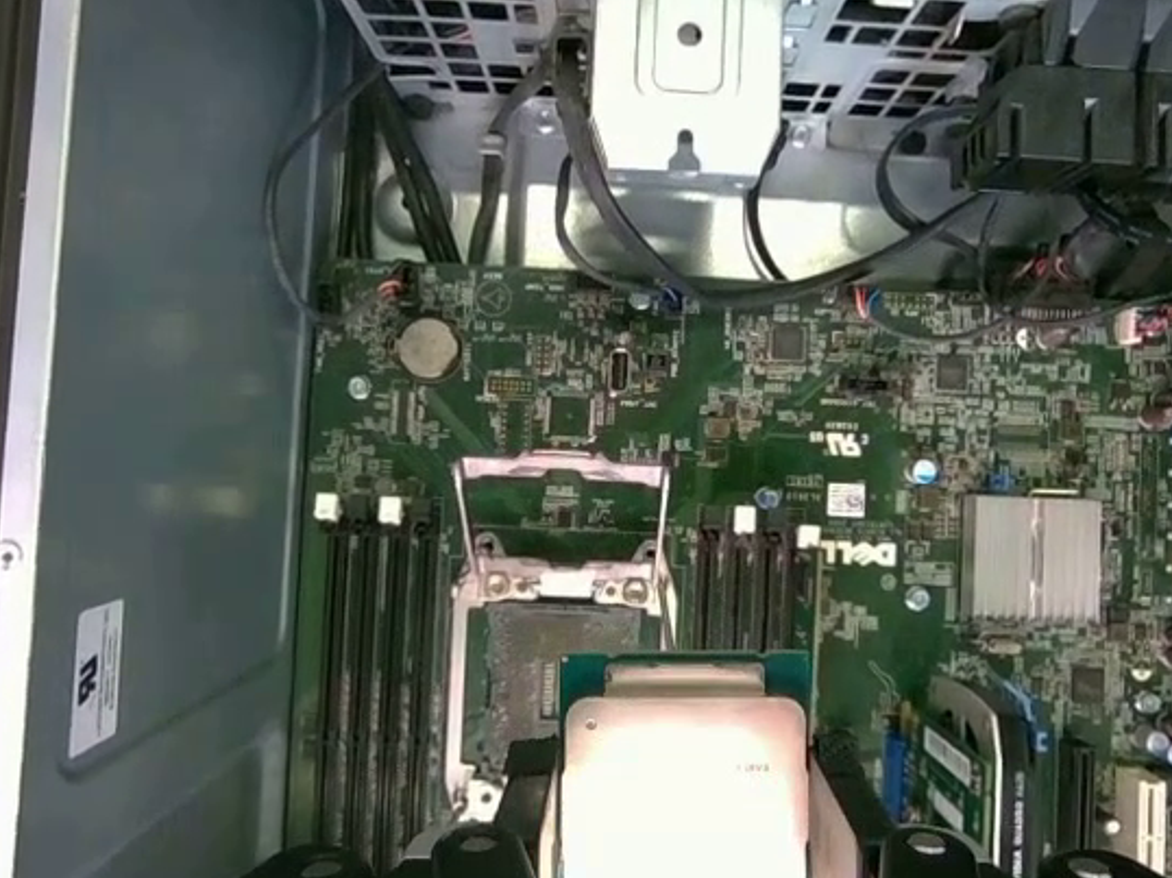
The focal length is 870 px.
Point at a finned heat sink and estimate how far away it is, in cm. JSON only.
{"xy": [1029, 556], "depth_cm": 28.8}
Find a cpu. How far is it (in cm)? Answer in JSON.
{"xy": [678, 796], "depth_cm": 14.9}
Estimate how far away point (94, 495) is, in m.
0.178
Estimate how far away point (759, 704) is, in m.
0.152
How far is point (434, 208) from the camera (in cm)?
30.9
